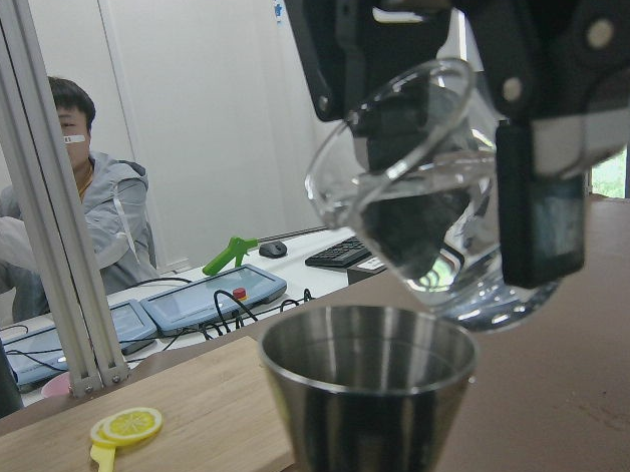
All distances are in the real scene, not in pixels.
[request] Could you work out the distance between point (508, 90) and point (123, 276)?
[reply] 1347 mm
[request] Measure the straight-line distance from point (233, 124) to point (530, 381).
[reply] 2509 mm
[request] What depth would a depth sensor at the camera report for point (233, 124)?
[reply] 2765 mm
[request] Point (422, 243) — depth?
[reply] 154 mm
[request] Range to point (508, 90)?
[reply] 116 mm
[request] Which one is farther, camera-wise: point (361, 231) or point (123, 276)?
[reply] point (123, 276)
